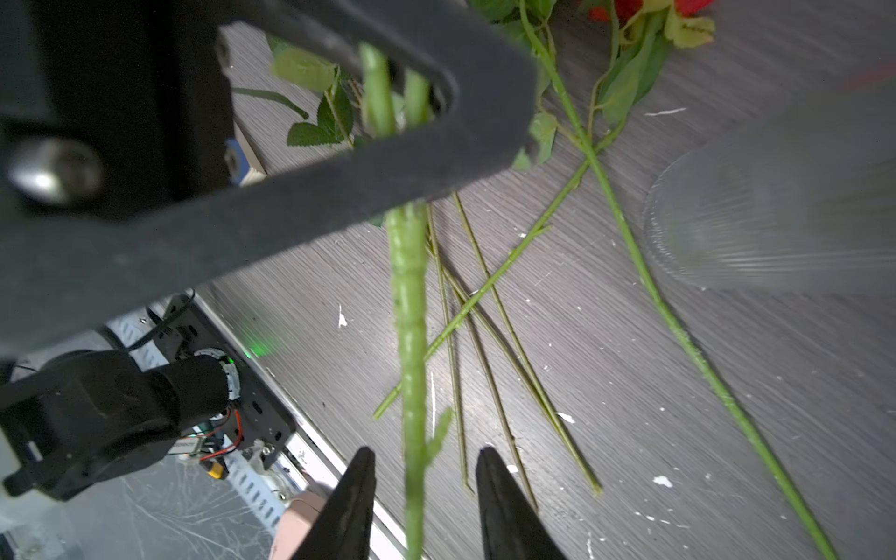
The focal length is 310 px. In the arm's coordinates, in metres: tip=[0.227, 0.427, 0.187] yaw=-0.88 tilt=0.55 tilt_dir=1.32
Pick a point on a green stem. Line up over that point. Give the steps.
Green stem: pixel (679, 331)
Spot straight below the gripper: (424, 462)
Offset right in the image ≈ 0.121 m
Offset up in the image ≈ 0.017 m
Image right, in the arm's axes = (cos(yaw), sin(yaw)) = (cos(-0.88), sin(-0.88)) = (0.637, -0.771)
Image up, in the arm's axes = (-sin(yaw), cos(yaw)) = (0.771, 0.637)
Move = offset right * image right + offset up * image up = 0.121 * (0.637, -0.771) + 0.017 * (0.771, 0.637) = (0.090, -0.082) m
Target = tip + move = (0.227, 0.427) + (0.090, -0.082) = (0.317, 0.345) m
Length of the move = sqrt(0.090^2 + (-0.082)^2) = 0.122 m
Lined up before the move (within 0.02 m)? 0.122 >= 0.02, so no
